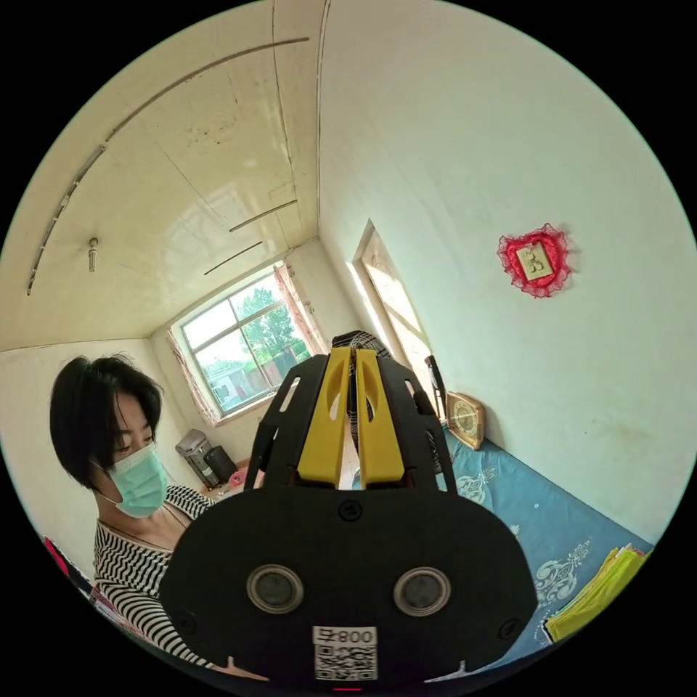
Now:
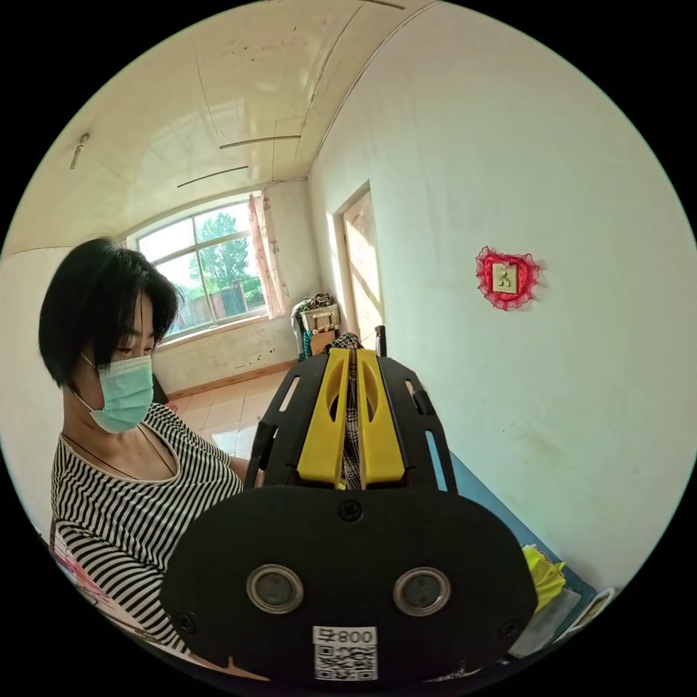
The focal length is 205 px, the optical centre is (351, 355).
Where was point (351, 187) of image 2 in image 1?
[357, 231]
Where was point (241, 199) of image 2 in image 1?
[267, 272]
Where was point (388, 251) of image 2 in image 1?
[411, 279]
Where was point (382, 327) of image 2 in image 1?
[432, 356]
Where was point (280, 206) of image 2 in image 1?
[304, 269]
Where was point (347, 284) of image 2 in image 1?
[386, 324]
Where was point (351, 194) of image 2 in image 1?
[360, 237]
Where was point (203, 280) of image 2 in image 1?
[253, 353]
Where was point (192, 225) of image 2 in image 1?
[230, 305]
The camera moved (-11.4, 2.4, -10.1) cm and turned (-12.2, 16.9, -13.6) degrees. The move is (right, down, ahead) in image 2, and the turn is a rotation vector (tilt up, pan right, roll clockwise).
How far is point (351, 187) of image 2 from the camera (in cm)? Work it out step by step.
In image 1: (357, 231)
Lens distortion: too large to triangulate
Depth by eye ~ 180.7 cm
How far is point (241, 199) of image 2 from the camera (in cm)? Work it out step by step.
In image 1: (267, 272)
Lens distortion: too large to triangulate
Depth by eye ~ 299.8 cm
